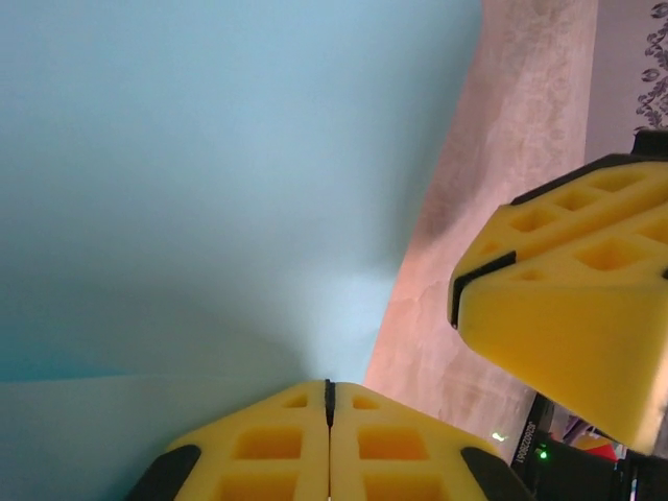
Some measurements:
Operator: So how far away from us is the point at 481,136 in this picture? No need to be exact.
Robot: 17 cm.
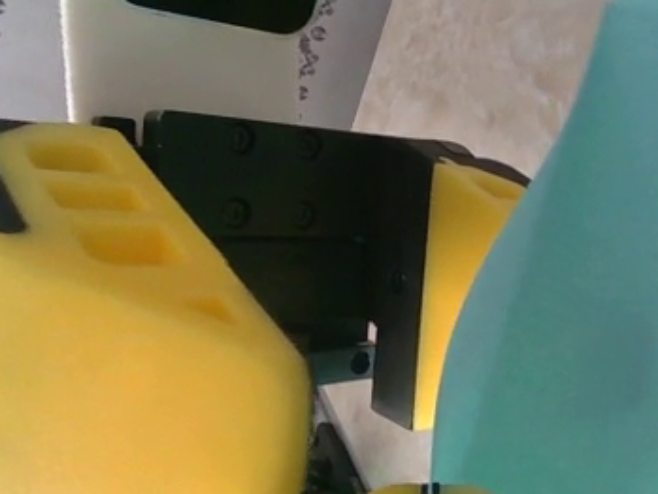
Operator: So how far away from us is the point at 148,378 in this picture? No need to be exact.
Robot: 8 cm.
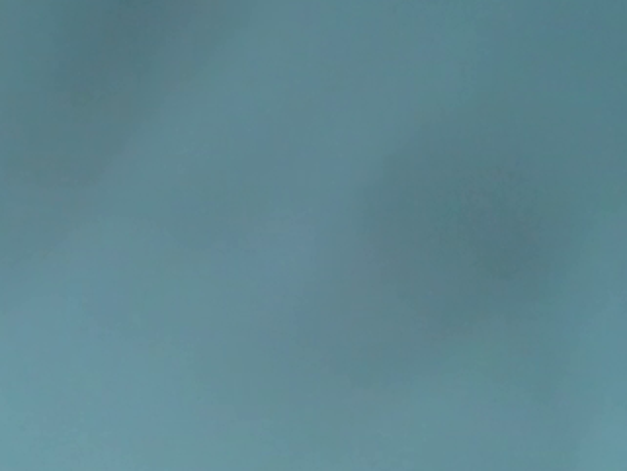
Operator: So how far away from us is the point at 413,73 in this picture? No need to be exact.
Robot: 16 cm.
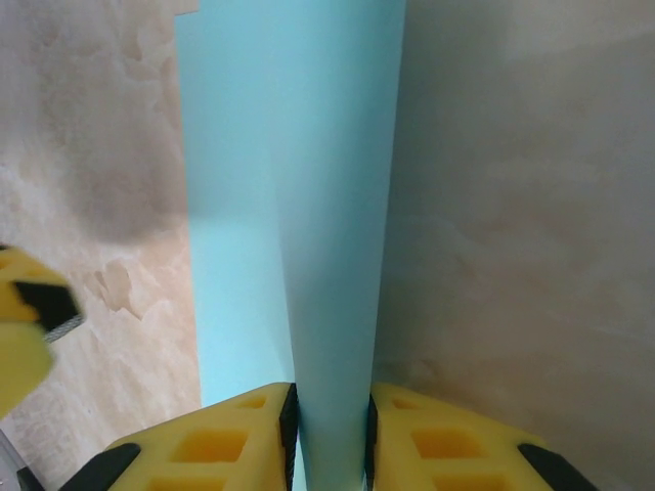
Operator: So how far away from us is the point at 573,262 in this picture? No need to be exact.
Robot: 7 cm.
